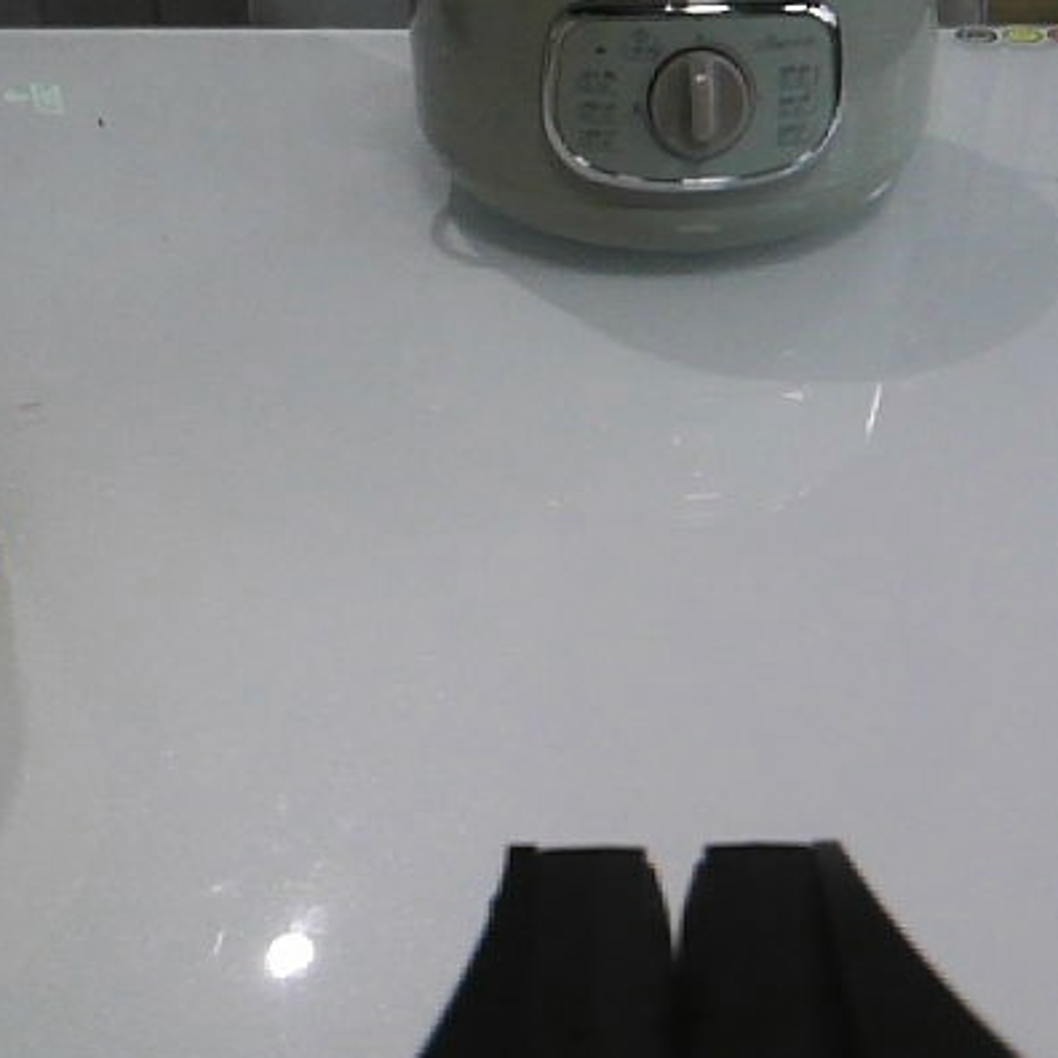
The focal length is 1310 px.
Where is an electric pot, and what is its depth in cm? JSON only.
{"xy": [655, 113], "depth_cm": 52.7}
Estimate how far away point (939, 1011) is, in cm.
9.2
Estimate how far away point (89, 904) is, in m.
0.355
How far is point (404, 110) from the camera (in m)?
0.726
